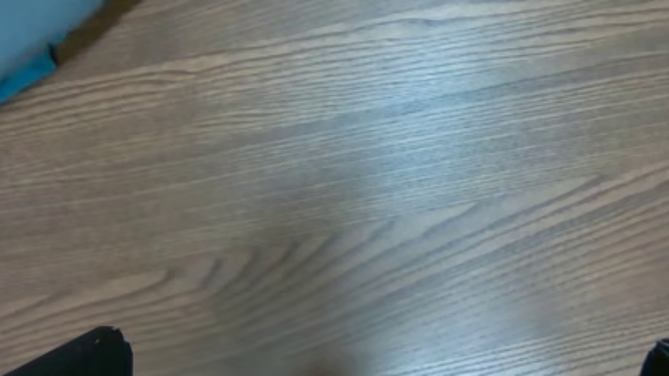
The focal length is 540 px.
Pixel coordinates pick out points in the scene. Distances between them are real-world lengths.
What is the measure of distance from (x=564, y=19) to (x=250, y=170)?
0.29 meters

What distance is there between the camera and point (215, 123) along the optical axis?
44.3cm

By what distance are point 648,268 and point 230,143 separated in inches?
14.20

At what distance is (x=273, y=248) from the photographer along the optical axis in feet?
1.46

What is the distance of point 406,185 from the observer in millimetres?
438

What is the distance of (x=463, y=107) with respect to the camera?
0.43m

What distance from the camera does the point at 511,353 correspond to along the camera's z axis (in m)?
0.44

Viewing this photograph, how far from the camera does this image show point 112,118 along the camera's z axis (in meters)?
0.45

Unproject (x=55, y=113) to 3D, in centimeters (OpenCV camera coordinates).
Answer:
(-21.9, -5.9, 44.9)

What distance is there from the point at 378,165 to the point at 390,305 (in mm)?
114

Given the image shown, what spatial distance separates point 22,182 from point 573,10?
0.47m

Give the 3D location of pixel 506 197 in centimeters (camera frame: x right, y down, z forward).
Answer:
(14.2, 0.8, 43.4)

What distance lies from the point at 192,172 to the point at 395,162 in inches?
6.40

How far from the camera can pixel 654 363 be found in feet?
0.29

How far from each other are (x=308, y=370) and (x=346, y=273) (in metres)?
0.08

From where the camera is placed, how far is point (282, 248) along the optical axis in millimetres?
444

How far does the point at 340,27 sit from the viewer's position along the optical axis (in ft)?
1.43

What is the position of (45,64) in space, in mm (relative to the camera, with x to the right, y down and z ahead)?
(-222, -97, 438)
